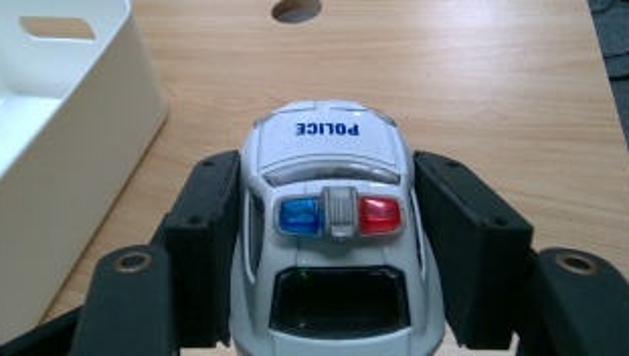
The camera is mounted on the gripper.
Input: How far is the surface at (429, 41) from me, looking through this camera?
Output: 365 mm
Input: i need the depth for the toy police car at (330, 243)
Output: 80 mm
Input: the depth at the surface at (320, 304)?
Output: 80 mm
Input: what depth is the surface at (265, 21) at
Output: 414 mm
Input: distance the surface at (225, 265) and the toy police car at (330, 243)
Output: 20 mm
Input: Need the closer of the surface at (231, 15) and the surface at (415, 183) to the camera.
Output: the surface at (415, 183)
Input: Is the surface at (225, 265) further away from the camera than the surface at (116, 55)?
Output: nope
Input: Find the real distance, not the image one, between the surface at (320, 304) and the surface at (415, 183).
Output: 34 mm
